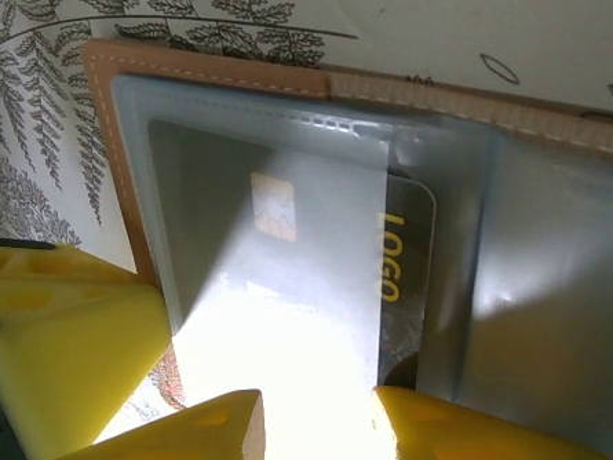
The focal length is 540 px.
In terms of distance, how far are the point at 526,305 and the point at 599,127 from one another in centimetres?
2.6

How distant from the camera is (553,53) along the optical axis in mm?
62

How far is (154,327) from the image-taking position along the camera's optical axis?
12.5 centimetres

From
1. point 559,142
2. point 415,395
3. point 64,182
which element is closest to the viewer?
point 559,142

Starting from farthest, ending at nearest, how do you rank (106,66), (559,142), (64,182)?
(64,182)
(106,66)
(559,142)

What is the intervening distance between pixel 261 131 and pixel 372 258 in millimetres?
27

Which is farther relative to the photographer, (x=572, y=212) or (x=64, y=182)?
(x=64, y=182)

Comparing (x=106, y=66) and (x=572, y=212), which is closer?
(x=572, y=212)

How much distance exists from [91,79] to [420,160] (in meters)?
0.079

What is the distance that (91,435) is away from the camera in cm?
11.3

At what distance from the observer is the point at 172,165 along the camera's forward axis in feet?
0.345

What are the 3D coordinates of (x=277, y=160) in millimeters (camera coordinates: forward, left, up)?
(88, 5, 11)

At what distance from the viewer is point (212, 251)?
11.0 cm

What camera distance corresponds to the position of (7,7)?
0.129 metres

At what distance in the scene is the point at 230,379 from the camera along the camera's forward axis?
0.427 ft

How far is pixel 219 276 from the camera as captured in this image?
0.366ft

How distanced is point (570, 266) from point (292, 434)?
3.22 inches

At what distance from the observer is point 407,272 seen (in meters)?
0.082

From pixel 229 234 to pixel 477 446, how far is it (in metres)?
0.057

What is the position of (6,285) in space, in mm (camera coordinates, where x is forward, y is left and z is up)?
(115, 64, -12)

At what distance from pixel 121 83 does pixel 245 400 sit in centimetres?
6.4

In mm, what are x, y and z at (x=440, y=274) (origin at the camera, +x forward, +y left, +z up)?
(79, -20, -7)

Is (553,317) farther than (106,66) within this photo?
No
